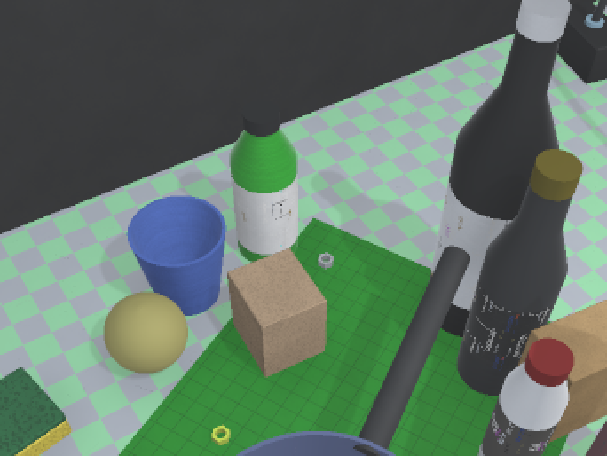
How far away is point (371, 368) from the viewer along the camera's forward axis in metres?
0.669

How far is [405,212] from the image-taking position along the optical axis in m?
0.797

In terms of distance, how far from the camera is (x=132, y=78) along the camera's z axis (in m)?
0.924

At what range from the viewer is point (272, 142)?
2.171ft
